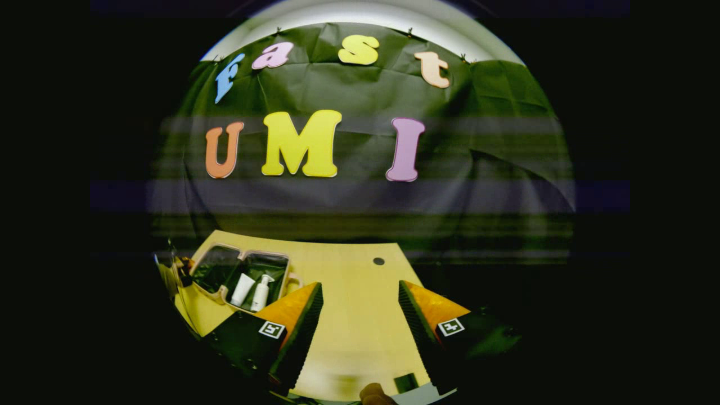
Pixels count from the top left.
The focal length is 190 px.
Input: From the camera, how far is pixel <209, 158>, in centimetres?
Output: 64.4
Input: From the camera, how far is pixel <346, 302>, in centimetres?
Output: 57.3
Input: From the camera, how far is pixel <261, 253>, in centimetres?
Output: 62.2
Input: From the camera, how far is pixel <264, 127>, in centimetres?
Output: 65.5
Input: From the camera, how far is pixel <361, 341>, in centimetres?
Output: 42.6
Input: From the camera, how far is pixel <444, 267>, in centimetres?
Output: 113.7
